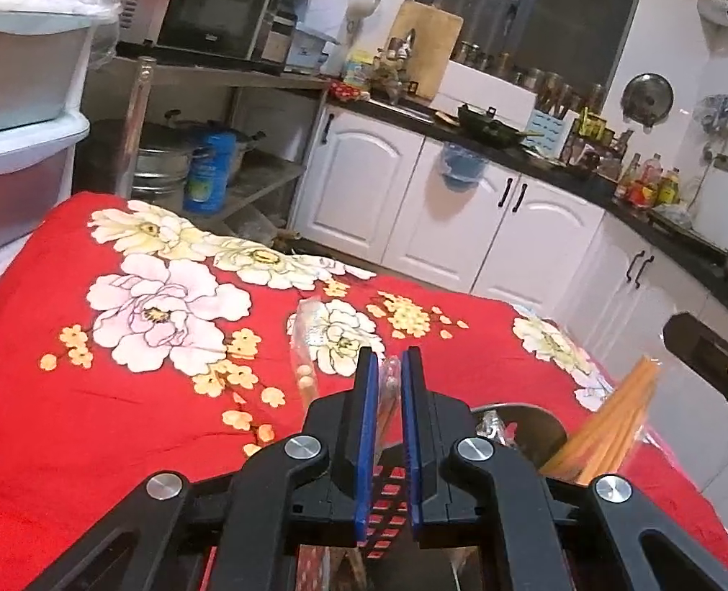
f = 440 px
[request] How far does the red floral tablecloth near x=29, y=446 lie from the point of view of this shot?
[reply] about 0.232 m
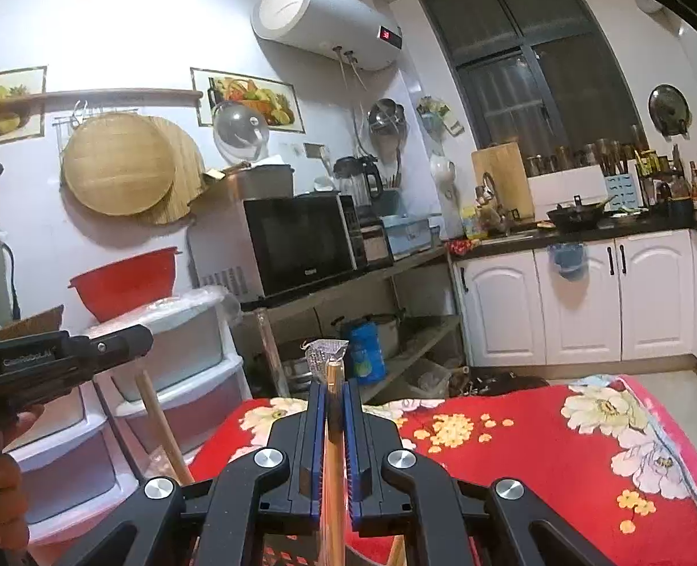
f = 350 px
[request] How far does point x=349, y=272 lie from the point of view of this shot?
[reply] about 1.140 m
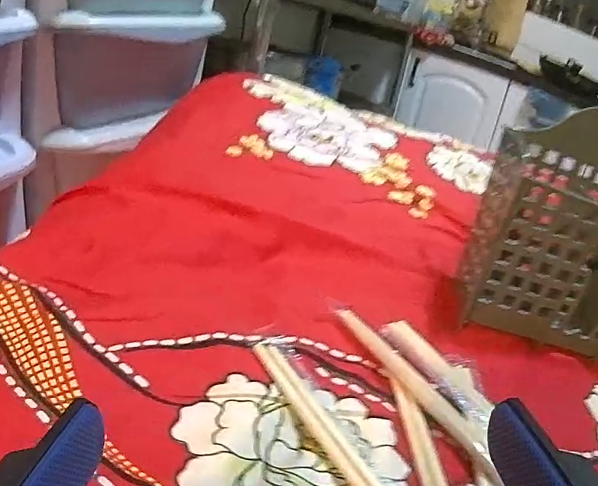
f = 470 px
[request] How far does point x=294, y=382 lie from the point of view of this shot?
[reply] about 0.210 m
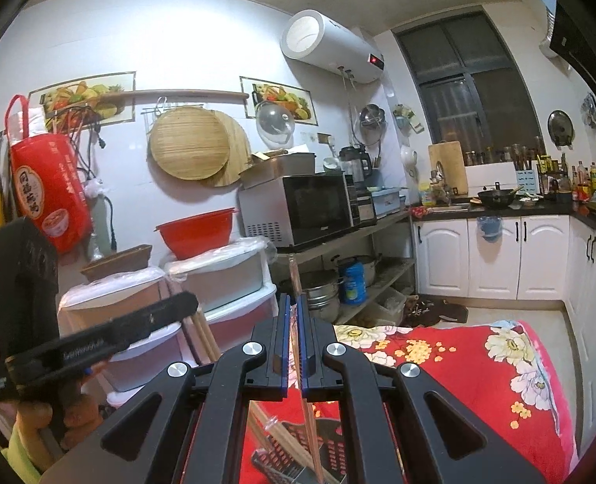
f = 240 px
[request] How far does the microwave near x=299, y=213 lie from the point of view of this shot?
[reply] about 0.894 m
